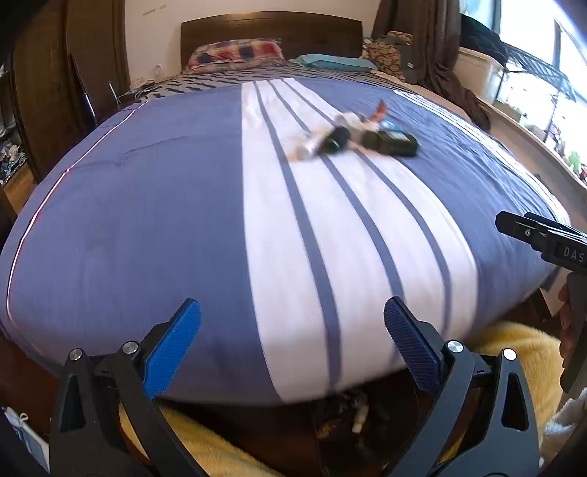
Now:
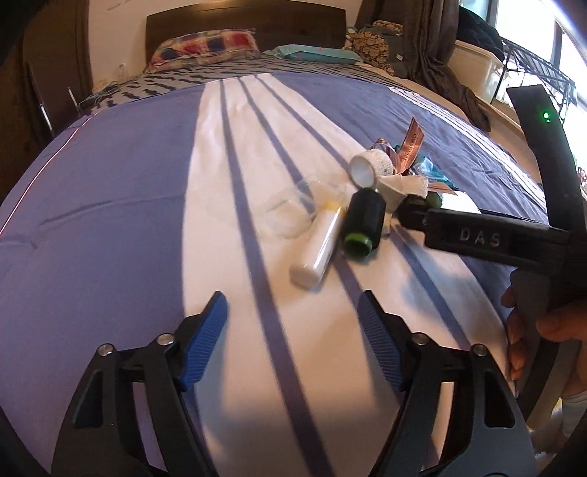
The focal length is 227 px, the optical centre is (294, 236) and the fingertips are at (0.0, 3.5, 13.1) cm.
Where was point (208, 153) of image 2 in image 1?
[252, 121]
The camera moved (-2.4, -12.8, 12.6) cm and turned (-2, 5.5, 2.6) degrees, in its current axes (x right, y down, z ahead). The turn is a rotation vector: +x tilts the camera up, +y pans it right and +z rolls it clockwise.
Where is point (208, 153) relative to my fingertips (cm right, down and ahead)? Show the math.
Match in image 1: (252, 121)
Lens distortion: too large to triangulate
Depth by eye: about 22.9 cm
Right of the camera: about -9.7 cm
Down from the camera: about -9.4 cm
Offset = (right, down, depth) - fingertips = (-9.7, -9.4, 22.9) - (0.0, 3.5, 13.1) = (-9.7, -12.9, 9.8) cm
Between the fingers? no
